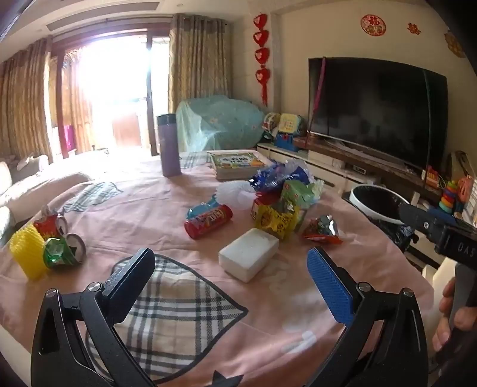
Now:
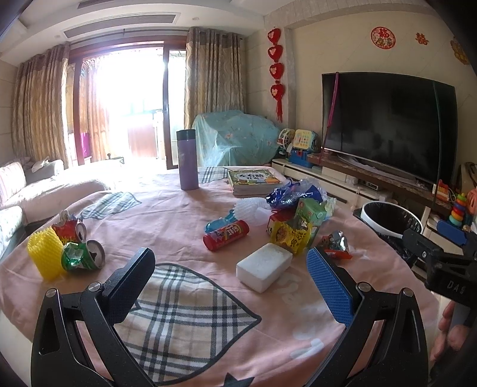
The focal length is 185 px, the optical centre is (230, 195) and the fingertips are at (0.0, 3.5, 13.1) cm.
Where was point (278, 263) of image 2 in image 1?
[263, 250]
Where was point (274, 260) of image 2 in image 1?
[259, 246]
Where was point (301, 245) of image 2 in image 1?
[288, 229]
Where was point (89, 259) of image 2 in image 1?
[70, 254]
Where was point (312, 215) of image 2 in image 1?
[299, 197]
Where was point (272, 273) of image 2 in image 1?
[257, 261]
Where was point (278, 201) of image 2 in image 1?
[262, 184]
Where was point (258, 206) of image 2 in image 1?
[241, 190]
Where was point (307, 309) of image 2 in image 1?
[297, 298]
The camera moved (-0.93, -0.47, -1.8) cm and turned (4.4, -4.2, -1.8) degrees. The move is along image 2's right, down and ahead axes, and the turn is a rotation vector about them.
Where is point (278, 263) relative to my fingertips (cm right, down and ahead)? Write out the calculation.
Match in image 1: (263, 250)
Lens distortion: small
With the camera's turn undone = (263, 250) rotated by (-4.4, 4.2, 1.8) degrees = (276, 268)
Parallax in y = 268 − 263 = 5 px, too small to triangulate
Depth by eye ≈ 24.1 cm
Right of the camera ≈ 6.8 cm
Down from the camera ≈ 9.6 cm
Offset = (right, down, depth) − fingertips = (6.8, 9.6, 24.1) − (0.0, 3.5, 13.1) = (6.8, 6.1, 11.0) cm
Would the fingertips close on that exact spot? no
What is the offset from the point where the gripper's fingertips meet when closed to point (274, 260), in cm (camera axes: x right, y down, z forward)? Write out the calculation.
Match in image 1: (259, 246)
Lens distortion: small
With the camera's turn undone = (259, 246) rotated by (-4.4, 4.2, 1.8) degrees = (272, 264)
Parallax in y = 264 − 260 = 4 px, too small to triangulate
Depth by eye ≈ 24.9 cm
Right of the camera ≈ 6.4 cm
Down from the camera ≈ 9.3 cm
Offset = (right, down, depth) − fingertips = (6.4, 9.3, 24.9) − (0.0, 3.5, 13.1) = (6.4, 5.8, 11.8) cm
Would the fingertips close on that exact spot? no
